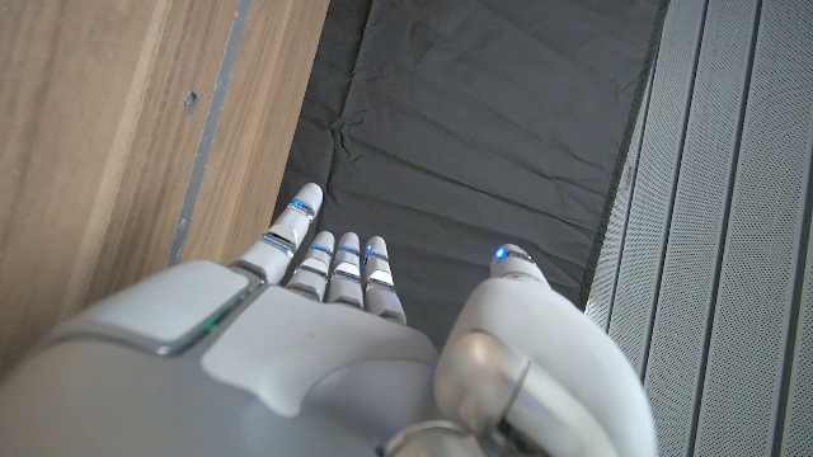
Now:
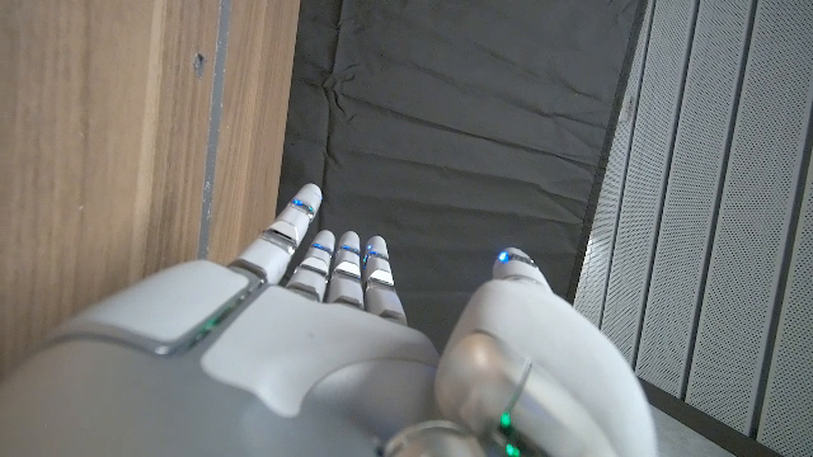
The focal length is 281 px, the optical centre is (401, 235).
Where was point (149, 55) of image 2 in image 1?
[128, 91]
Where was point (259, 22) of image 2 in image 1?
[269, 65]
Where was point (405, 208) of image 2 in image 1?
[400, 254]
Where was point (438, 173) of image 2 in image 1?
[437, 222]
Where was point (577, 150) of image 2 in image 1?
[577, 214]
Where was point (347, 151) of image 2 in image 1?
[347, 191]
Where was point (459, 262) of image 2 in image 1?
[451, 315]
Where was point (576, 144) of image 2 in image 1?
[575, 207]
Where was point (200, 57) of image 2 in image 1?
[193, 95]
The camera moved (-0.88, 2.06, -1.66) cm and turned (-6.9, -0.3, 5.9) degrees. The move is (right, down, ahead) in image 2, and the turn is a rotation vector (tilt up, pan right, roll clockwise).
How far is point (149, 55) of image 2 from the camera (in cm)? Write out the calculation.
Match in image 1: (128, 91)
Lens distortion: small, but non-square pixels can throw off triangulation
Depth ≈ 15.4 cm
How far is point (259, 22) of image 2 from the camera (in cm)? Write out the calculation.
Match in image 1: (269, 65)
Lens distortion: small, but non-square pixels can throw off triangulation
Depth ≈ 30.8 cm
